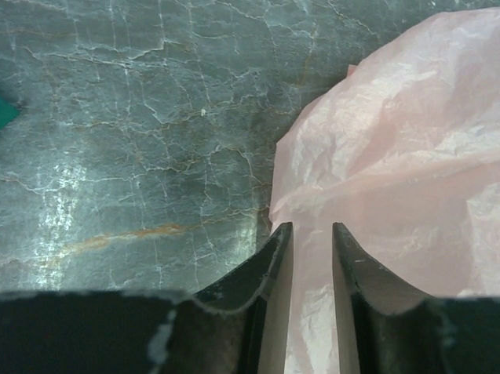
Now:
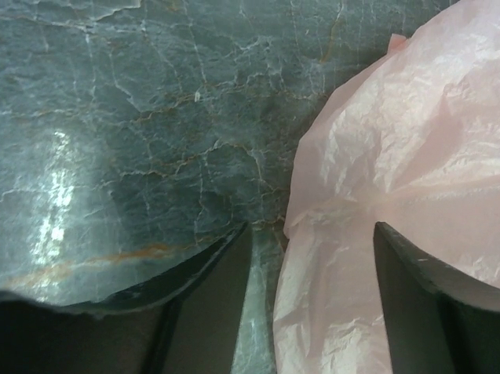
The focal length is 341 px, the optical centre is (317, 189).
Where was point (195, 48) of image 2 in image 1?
[202, 77]
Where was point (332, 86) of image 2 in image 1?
[306, 104]
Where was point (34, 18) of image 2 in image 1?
[91, 59]
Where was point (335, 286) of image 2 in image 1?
[311, 259]
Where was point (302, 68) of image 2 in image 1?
[283, 91]
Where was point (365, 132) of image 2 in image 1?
[323, 135]
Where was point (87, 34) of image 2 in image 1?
[126, 69]
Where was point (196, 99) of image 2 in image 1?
[202, 114]
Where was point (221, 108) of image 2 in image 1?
[221, 121]
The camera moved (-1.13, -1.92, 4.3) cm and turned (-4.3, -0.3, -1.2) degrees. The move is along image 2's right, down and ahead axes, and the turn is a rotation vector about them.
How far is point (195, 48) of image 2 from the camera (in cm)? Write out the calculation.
Match in image 1: (202, 77)
Lens distortion: small
Corrected for the turn = (202, 77) rotated by (4.3, 0.3, 1.2) degrees = (203, 46)
Shift in x = 203 − 195 = 8 px, too small to triangulate
Depth by eye ≈ 13.3 cm
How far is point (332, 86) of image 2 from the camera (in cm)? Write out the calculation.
Match in image 1: (306, 104)
Lens distortion: small
Corrected for the turn = (306, 104) rotated by (4.3, 0.3, 1.2) degrees = (310, 76)
Shift in x = 310 − 332 = -22 px
Pixels from centre = 310 − 317 = -7 px
Depth = (focal length × move right − pixels from centre × move ahead) / shift = (341 × (-1.13) − (-7) × 4.3) / (-22) = (-385.33 − (-30.1)) / (-22) = -355.23 / (-22) = 16.1 cm
